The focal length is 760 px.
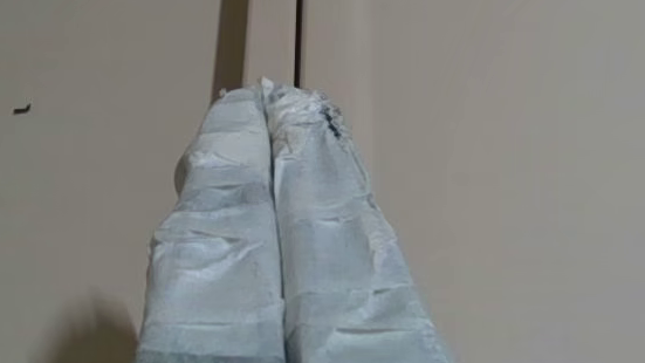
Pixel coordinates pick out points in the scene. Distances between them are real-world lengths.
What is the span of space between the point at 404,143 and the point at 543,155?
1.69 inches

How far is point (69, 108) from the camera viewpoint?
0.238 metres

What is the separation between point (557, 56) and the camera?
0.870ft

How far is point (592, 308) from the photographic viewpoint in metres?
0.228

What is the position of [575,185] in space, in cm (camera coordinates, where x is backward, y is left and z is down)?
(-24.5, -7.6, 0.1)

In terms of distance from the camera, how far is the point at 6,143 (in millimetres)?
230

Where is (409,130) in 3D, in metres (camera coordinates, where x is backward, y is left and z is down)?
(-0.249, -0.027, -0.017)

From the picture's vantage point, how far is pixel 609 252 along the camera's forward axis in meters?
0.236

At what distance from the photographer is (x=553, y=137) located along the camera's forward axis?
0.252 m

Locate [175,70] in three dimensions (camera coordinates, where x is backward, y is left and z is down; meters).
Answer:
(-0.248, 0.050, -0.037)

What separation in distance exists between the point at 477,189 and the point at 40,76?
14.6cm

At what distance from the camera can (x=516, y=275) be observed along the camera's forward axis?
23.1 centimetres

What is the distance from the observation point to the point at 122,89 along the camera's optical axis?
0.243 metres

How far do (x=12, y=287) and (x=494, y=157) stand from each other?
0.153 meters

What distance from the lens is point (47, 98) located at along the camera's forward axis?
0.782 ft
